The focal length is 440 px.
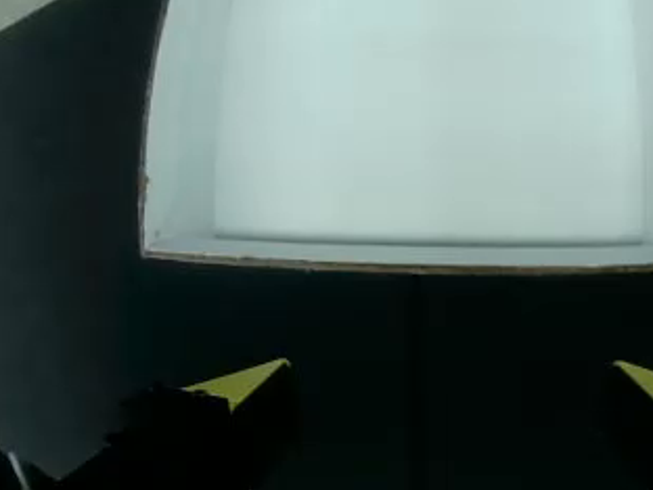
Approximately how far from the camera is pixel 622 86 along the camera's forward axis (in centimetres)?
28.3

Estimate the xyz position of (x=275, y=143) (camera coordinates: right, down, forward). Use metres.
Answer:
(-0.046, -0.085, 0.372)

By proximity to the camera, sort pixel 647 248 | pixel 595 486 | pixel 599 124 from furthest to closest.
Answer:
1. pixel 595 486
2. pixel 599 124
3. pixel 647 248

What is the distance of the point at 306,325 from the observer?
38.0cm

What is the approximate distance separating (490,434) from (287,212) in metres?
0.26

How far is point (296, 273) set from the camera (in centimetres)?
37.8

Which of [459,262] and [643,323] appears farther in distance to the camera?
[643,323]

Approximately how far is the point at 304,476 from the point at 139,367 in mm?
206

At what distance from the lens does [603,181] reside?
296mm

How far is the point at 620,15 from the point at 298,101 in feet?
0.96

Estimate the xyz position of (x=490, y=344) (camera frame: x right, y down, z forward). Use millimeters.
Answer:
(130, 83, 336)

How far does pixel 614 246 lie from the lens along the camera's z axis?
0.971ft

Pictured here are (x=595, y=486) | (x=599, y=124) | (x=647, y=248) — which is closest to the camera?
(x=647, y=248)

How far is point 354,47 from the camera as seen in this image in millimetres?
346

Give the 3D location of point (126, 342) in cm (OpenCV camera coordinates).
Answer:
(-22.7, 10.8, 44.8)

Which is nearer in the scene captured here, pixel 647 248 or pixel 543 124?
pixel 647 248

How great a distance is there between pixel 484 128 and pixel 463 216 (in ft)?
0.24

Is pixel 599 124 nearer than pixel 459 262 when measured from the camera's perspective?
No

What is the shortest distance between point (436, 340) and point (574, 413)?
141 millimetres

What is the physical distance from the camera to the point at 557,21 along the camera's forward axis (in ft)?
0.96

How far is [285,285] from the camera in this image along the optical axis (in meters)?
0.38

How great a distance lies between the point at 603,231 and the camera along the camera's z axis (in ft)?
0.98

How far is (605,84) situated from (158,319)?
47.0cm
